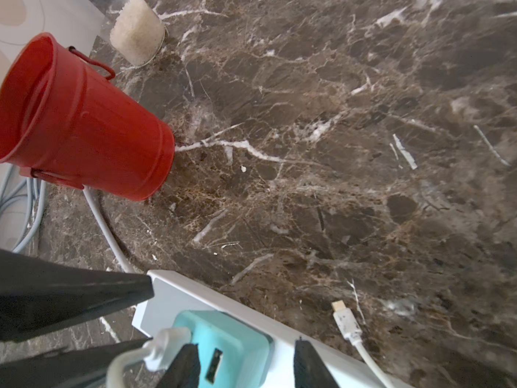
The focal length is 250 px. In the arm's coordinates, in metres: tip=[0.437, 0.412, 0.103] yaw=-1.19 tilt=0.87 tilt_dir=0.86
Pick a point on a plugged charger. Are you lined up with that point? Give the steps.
Plugged charger: pixel (238, 362)
Going straight down, the gripper lands at: (308, 329)
Error right in the image ≈ -0.010 m
Error up in the image ≈ -0.004 m
Image right, in the arm's axes = (cos(yaw), sin(yaw)) = (cos(-1.19), sin(-1.19)) = (0.372, -0.928)
Image up, in the arm's axes = (-sin(yaw), cos(yaw)) = (0.928, 0.372)
Move = error right × image right + error up × image up = -0.010 × (0.372, -0.928) + (-0.004) × (0.928, 0.372) = (-0.007, 0.008) m
Target = tip + move = (0.437, 0.412) + (-0.007, 0.008) = (0.430, 0.420) m
Length of the move = √((-0.007)² + 0.008²) = 0.011 m
Lined up (within 0.02 m)? 0.011 < 0.02, so yes
